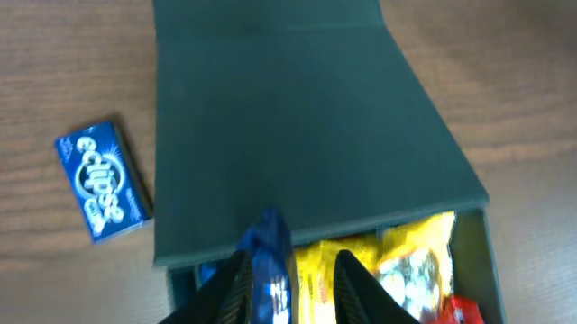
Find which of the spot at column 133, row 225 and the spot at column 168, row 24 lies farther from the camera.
spot at column 168, row 24
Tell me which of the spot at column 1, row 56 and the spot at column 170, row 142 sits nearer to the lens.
spot at column 170, row 142
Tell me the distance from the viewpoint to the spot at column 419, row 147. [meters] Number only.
0.198
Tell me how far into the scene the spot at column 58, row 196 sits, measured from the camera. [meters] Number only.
0.212
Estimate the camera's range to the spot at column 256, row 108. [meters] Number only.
0.203
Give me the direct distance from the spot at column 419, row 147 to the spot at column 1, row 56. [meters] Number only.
0.308
